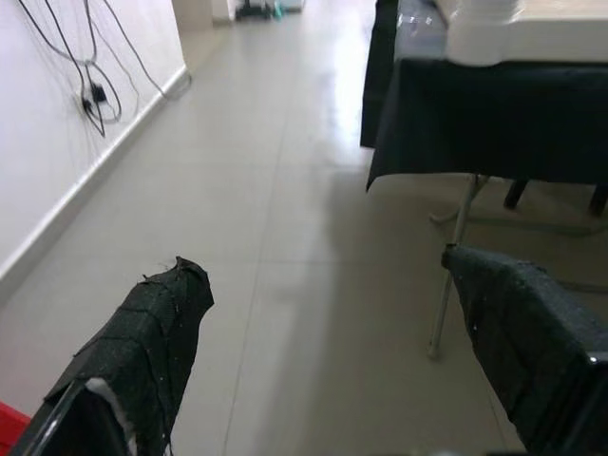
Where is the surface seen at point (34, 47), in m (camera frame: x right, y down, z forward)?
(-0.795, -0.526, 1.097)

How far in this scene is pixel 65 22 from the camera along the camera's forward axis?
3.965 ft

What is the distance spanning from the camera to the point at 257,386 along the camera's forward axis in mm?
840

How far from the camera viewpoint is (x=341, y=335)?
92.0 cm

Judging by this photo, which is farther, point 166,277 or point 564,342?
point 166,277

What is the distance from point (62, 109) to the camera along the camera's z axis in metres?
1.217

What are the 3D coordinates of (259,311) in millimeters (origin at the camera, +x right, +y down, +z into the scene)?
(-128, 209, 976)

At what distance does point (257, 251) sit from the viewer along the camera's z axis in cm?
114.0

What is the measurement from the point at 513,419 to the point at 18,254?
1.310m

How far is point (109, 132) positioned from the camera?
1.476 meters

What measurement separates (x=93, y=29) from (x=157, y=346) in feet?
5.389

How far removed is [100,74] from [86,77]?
82 mm

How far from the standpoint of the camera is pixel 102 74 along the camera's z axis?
1.405 metres

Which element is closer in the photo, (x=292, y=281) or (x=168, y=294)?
(x=168, y=294)

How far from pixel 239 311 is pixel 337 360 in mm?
277

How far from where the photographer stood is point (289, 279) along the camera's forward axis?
3.453 ft

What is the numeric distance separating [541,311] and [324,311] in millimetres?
922

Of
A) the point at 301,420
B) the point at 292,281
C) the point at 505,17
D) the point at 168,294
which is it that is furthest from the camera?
the point at 292,281

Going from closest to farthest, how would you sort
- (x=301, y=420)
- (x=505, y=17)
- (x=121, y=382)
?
1. (x=121, y=382)
2. (x=505, y=17)
3. (x=301, y=420)

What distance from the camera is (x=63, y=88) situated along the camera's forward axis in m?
1.216

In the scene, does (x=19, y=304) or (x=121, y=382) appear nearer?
(x=121, y=382)

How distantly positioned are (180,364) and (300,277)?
980mm

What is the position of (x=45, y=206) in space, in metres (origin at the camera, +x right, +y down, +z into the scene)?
(-0.812, -0.069, 1.165)
